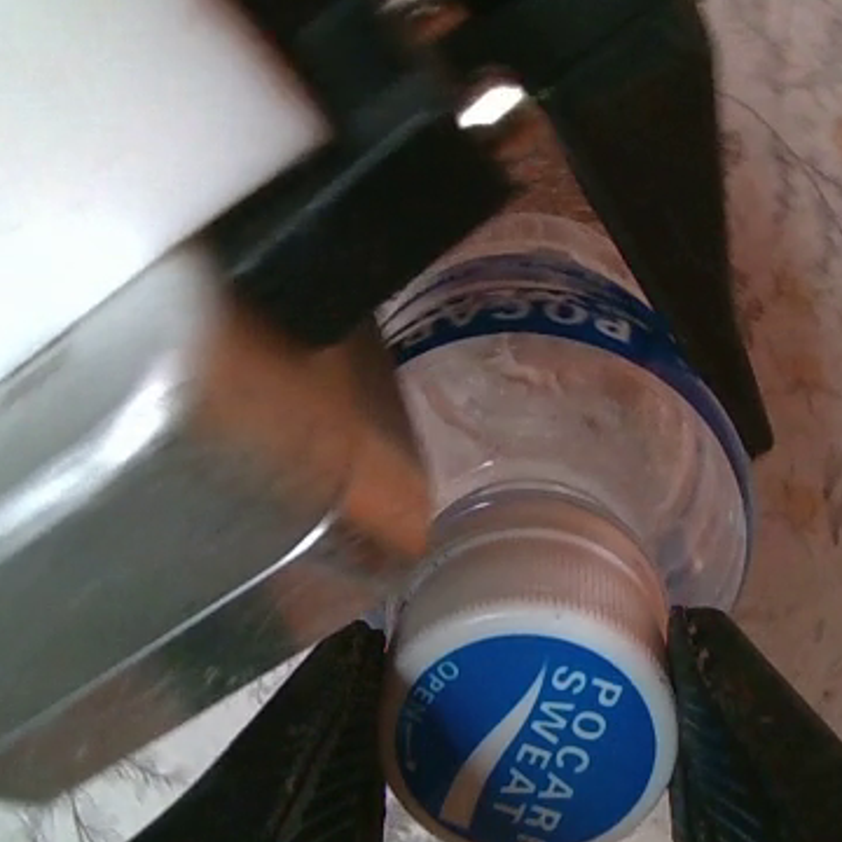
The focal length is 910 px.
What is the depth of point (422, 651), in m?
0.084
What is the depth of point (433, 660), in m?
0.084
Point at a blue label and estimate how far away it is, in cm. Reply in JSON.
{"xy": [525, 733], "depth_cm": 8.2}
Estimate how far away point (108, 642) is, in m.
0.053
